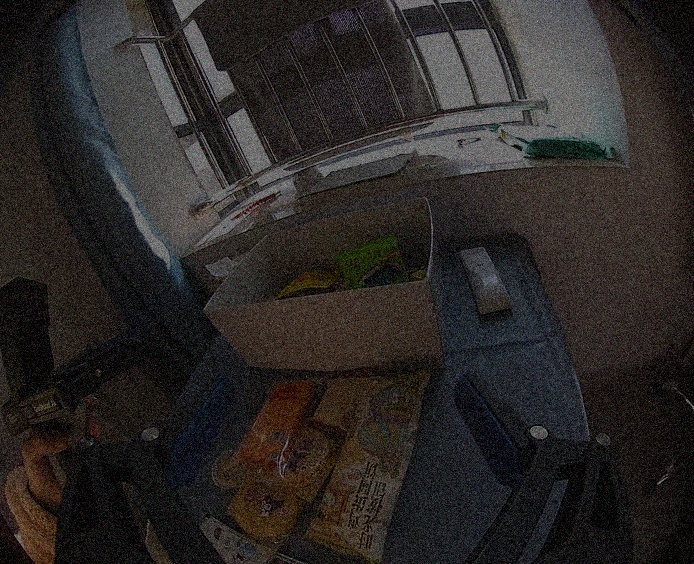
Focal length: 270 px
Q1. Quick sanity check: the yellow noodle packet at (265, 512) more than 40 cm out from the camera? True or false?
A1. False.

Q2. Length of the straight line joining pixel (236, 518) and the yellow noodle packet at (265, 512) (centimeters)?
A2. ~3.9 cm.

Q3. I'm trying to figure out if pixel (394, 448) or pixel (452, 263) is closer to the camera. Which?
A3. Pixel (394, 448).

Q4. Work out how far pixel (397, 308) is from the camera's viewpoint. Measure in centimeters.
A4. ~23.0 cm.

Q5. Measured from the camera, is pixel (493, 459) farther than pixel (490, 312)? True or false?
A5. False.

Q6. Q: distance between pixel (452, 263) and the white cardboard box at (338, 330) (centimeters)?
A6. ~24.4 cm.

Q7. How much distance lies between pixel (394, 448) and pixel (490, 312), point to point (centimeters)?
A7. ~20.8 cm.

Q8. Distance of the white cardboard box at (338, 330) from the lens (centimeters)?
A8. ~26.8 cm.

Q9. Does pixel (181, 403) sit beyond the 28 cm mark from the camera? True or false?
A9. True.

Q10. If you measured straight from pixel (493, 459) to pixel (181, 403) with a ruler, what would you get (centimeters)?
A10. ~46.7 cm.

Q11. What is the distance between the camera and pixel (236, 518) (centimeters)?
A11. ~18.5 cm.

